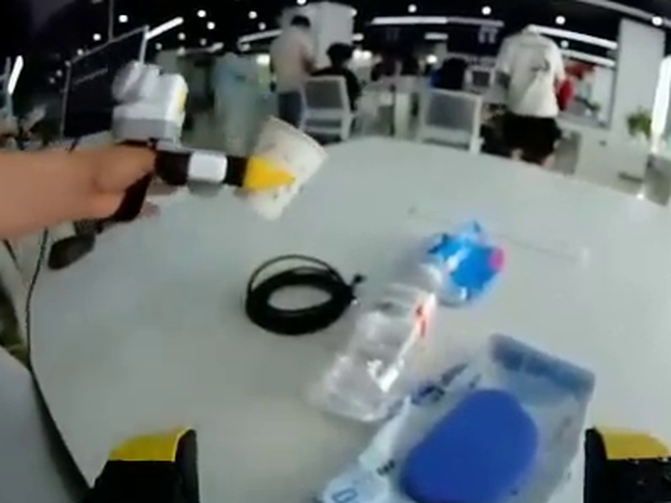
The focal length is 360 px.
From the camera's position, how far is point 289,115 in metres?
3.41

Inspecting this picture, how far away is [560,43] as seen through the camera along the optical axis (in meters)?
3.84

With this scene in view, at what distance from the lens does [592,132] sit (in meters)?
2.28

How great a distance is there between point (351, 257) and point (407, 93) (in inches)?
137.30

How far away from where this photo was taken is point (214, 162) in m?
0.29

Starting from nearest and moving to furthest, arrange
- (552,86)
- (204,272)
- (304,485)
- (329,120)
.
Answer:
1. (304,485)
2. (204,272)
3. (552,86)
4. (329,120)

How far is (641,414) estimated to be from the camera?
0.647ft

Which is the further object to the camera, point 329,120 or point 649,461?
point 329,120

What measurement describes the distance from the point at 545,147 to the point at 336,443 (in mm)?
2778

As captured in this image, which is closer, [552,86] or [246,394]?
[246,394]

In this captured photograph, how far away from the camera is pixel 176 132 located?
0.30 metres

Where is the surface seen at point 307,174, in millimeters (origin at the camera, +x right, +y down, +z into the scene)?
(-27, -73, 337)

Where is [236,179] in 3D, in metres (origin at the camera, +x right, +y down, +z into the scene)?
(-0.087, -0.063, 0.300)

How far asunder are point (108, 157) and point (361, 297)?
29.1 centimetres

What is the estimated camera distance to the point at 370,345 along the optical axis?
10.22 inches

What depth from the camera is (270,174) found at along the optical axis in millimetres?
312

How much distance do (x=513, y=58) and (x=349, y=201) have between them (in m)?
2.39

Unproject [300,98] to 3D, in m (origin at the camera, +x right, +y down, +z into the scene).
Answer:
(-0.334, -1.346, 2.960)

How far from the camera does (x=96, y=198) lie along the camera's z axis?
276 mm

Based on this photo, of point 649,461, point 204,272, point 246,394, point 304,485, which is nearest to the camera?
point 649,461

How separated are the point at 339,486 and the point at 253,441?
3.09 inches

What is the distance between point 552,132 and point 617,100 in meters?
3.12

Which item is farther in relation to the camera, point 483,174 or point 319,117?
point 319,117
